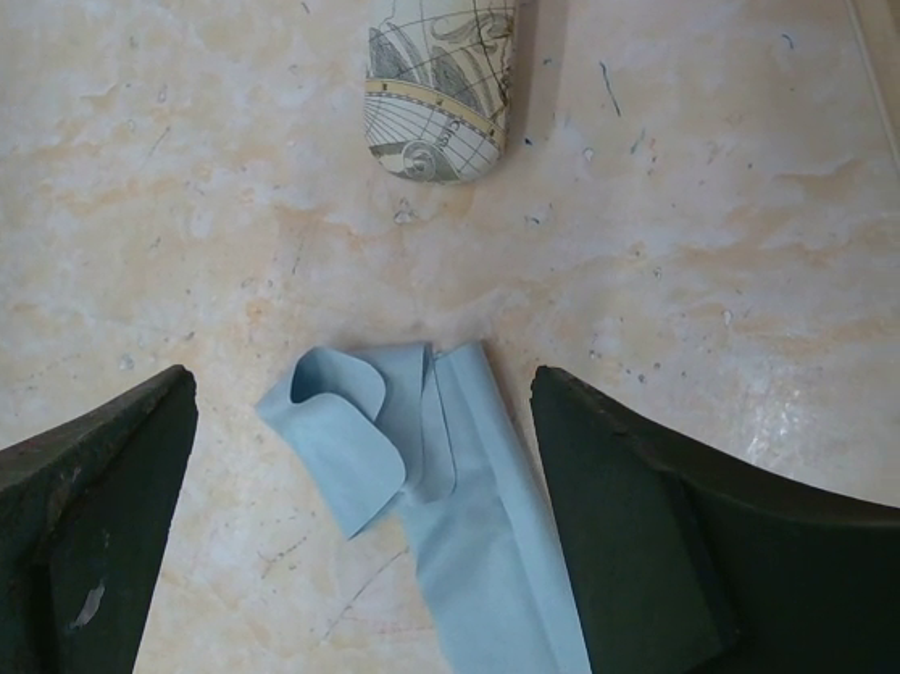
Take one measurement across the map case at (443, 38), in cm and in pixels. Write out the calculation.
Physical size ~ 6.1 cm
Endpoints: (368, 32), (517, 45)
Size in pixels = sqrt((517 - 368)**2 + (45 - 32)**2) = 150 px
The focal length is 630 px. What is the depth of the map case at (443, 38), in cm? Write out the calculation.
Distance = focal length * physical size / size in pixels = 630 * 6.1 / 150 = 25.6 cm
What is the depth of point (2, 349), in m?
0.368
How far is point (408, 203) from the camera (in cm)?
28.9
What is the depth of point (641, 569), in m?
0.091
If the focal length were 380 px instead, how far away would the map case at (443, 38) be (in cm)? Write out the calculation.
Distance = focal length * physical size / size in pixels = 380 * 6.1 / 150 = 15.5 cm
